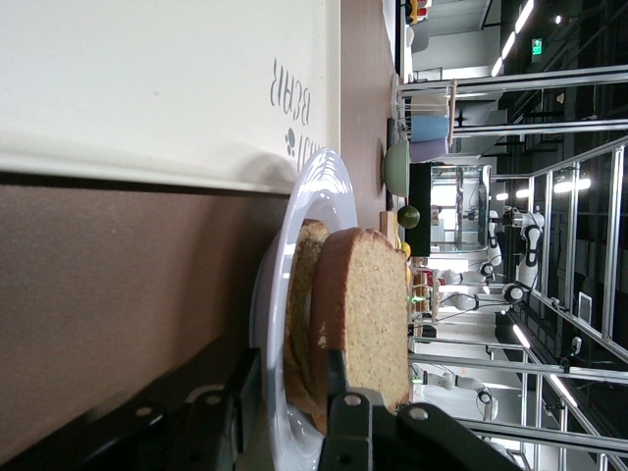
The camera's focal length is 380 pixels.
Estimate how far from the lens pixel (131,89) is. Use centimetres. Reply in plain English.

Close to 12.0 centimeters.

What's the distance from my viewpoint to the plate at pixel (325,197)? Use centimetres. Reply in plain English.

Looks like 25.9 centimeters.

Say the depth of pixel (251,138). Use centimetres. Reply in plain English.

Depth: 20.5 centimeters.

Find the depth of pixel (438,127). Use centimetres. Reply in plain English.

Close to 108.8 centimeters.

